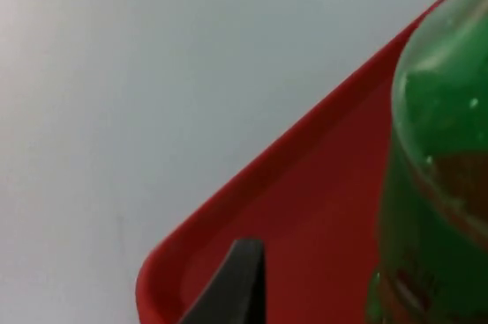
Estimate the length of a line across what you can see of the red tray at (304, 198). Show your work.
Real span: about 7.6 cm
Edges: (268, 148), (373, 267)
Apparent span = sqrt((373 - 268)^2 + (267 - 148)^2) = 159 px
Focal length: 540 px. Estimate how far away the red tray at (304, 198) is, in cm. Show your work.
Distance = focal length * real span / apparent span = 540 * 7.6 / 159 = 25.8 cm
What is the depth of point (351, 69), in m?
0.316
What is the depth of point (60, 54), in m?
0.344
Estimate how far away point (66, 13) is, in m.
0.365
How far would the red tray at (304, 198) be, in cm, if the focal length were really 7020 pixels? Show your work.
Distance = focal length * real span / apparent span = 7020 * 7.6 / 159 = 335.5 cm
